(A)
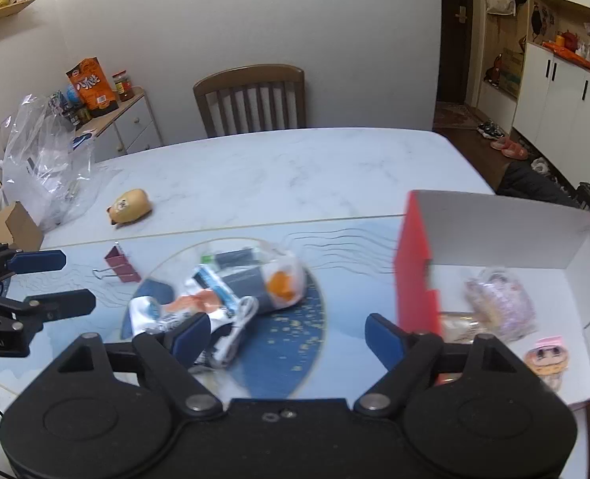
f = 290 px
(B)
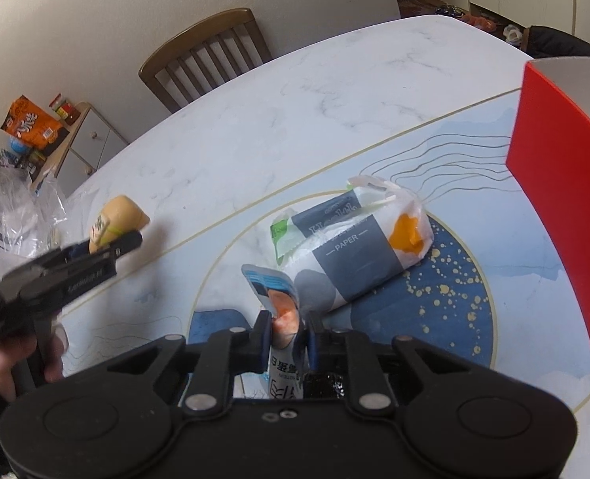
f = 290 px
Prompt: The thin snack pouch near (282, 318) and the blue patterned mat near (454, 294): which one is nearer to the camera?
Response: the thin snack pouch

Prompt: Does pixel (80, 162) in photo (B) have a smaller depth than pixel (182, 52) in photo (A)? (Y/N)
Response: Y

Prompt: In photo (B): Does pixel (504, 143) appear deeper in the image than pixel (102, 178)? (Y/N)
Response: N

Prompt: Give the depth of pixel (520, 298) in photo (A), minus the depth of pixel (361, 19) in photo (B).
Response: -692 millimeters

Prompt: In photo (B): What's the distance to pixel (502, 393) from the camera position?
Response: ~49 millimeters

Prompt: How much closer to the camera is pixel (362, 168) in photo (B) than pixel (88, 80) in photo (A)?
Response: 551 millimeters

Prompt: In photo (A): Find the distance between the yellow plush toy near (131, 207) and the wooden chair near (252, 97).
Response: ~913 millimeters

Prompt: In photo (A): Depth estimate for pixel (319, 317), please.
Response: ~302 millimeters

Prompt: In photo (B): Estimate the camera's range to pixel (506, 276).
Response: ~175 millimeters

